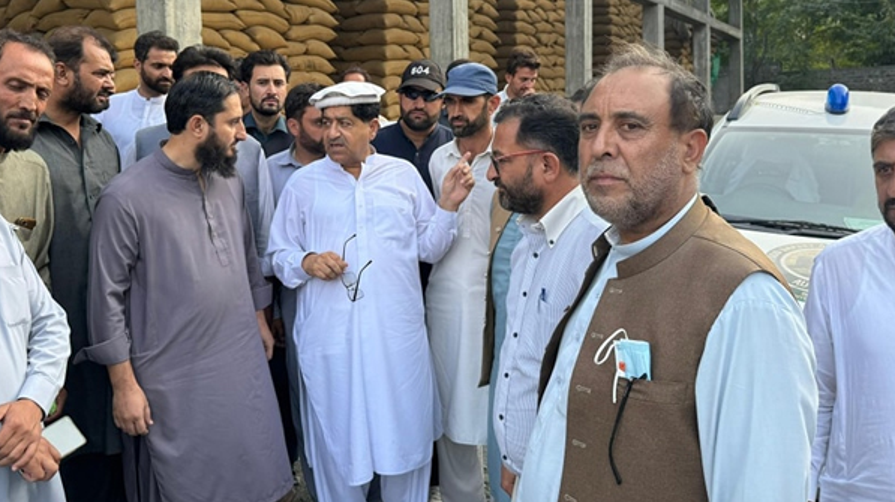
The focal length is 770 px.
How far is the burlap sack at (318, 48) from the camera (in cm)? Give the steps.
Endpoints: (305, 45), (335, 53)
Physical size ≈ 24.3 cm
Size in pixels = √((335 - 305)² + (53 - 45)²) = 31 px
Distance from the camera = focal length × physical size / size in pixels = 770 × 24.3 / 31 = 603.6 cm
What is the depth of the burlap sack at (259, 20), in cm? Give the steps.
Endpoints: (235, 14), (289, 26)
Physical size ≈ 38.8 cm
Size in pixels = √((289 - 235)² + (26 - 14)²) = 55 px
Distance from the camera = focal length × physical size / size in pixels = 770 × 38.8 / 55 = 543.2 cm
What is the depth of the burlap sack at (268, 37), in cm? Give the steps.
Endpoints: (249, 35), (285, 39)
Physical size ≈ 25.8 cm
Size in pixels = √((285 - 249)² + (39 - 35)²) = 36 px
Distance from the camera = focal length × physical size / size in pixels = 770 × 25.8 / 36 = 551.8 cm
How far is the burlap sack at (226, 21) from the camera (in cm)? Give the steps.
Endpoints: (202, 24), (245, 25)
Physical size ≈ 28.7 cm
Size in pixels = √((245 - 202)² + (25 - 24)²) = 43 px
Distance from the camera = focal length × physical size / size in pixels = 770 × 28.7 / 43 = 513.9 cm
